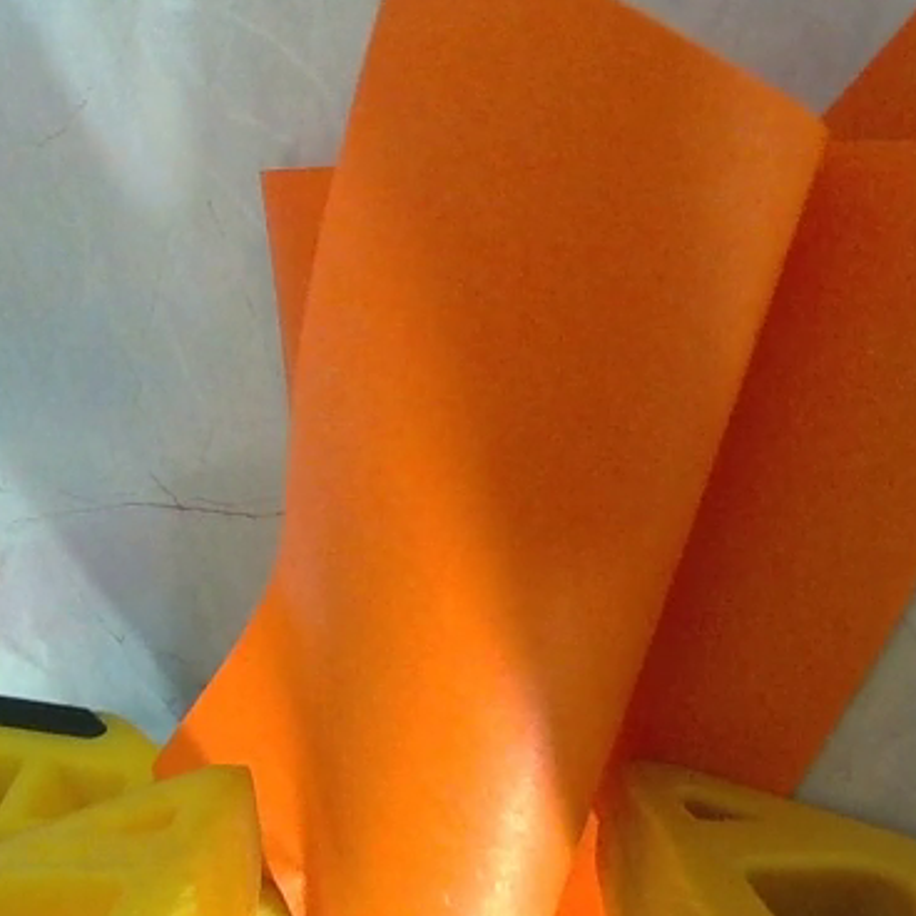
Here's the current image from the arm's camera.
Operator: How distant is the paper at (x=561, y=220) from the gripper fingertips?
[1] 149 millimetres
[2] 239 millimetres
[3] 58 millimetres
[4] 93 millimetres
Robot: 3
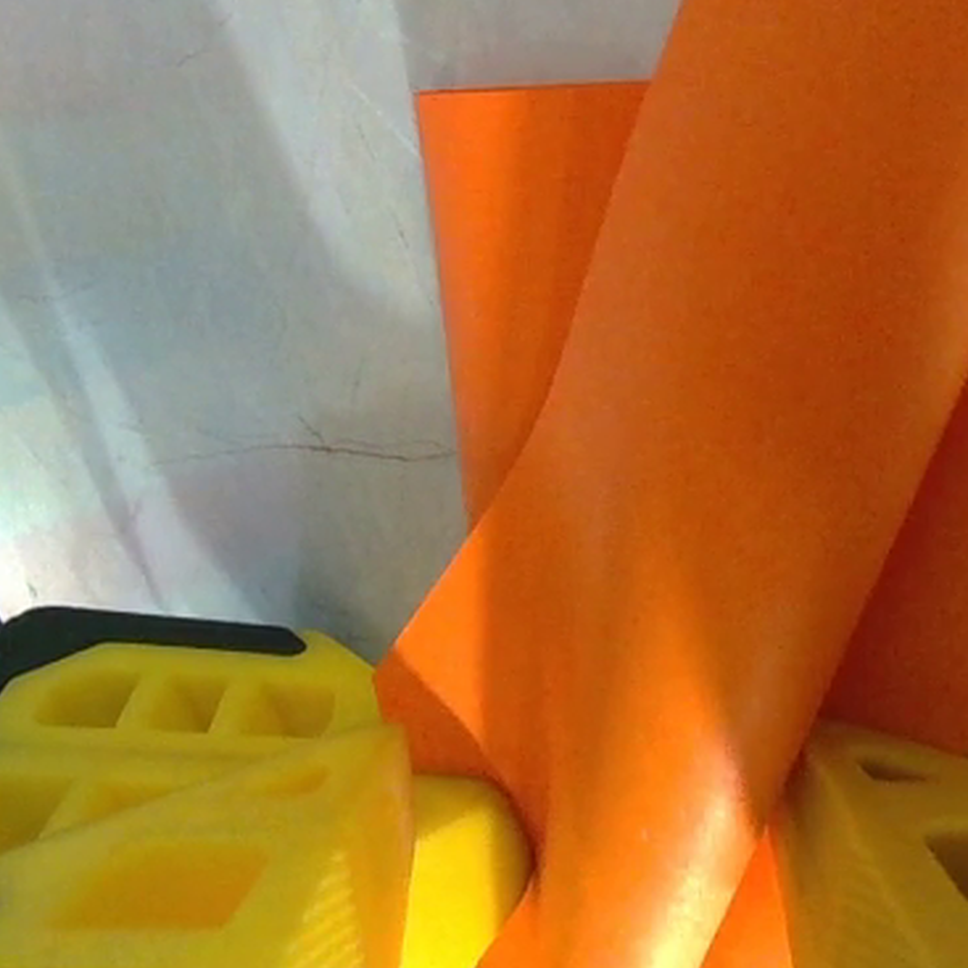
Operator: How distant is the orange paper at (x=871, y=83) from the gripper fingertips?
[1] 96 millimetres
[2] 63 millimetres
Robot: 2
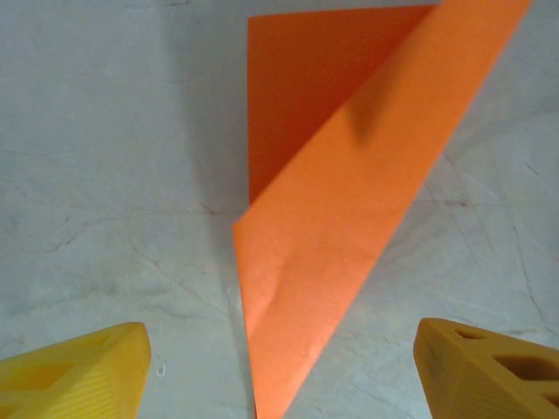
Operator: How distant is the orange paper at (x=362, y=93) from the gripper fingertips?
[1] 213 millimetres
[2] 70 millimetres
[3] 122 millimetres
[4] 372 millimetres
Robot: 2
